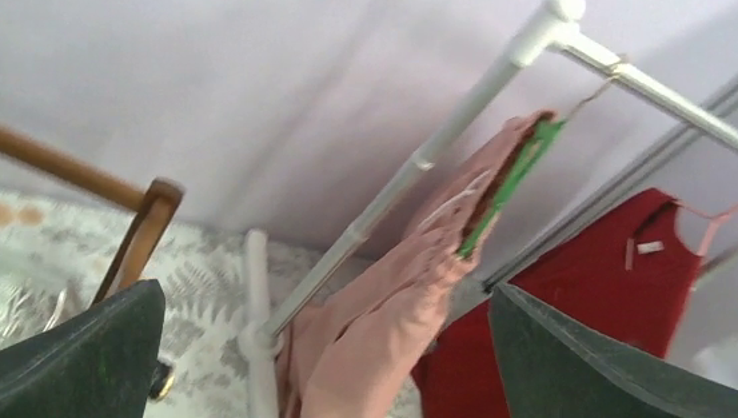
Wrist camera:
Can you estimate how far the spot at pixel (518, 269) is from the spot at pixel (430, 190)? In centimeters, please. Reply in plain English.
The real-world distance between the spot at pixel (430, 190) and the spot at pixel (518, 269) is approximately 34.3 cm.
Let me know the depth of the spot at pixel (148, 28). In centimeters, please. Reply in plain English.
The spot at pixel (148, 28) appears at a camera distance of 58.9 cm.
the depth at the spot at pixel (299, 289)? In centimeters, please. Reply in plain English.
Along the camera's viewing axis, the spot at pixel (299, 289) is 69.1 cm out.
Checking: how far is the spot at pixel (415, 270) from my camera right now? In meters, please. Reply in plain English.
Seen from the camera, the spot at pixel (415, 270) lies at a depth of 0.572 m.
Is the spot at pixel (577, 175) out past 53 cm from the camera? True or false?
True.
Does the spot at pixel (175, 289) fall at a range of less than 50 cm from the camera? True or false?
False.
